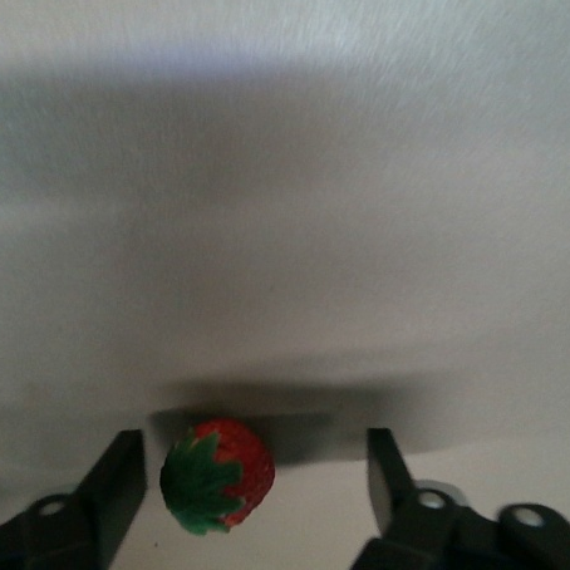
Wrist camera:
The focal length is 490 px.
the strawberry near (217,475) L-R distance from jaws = left by 1cm
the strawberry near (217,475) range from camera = 13cm
